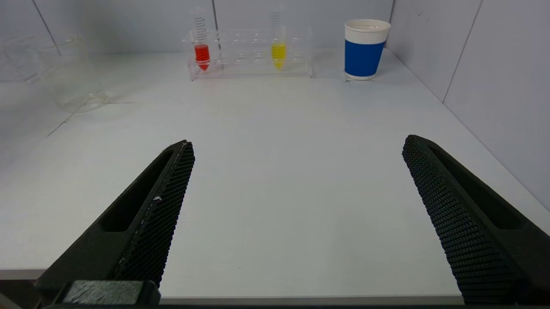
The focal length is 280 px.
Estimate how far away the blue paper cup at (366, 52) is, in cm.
51.8
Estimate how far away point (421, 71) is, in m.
0.510
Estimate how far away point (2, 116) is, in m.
0.449
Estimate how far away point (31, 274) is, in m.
0.238
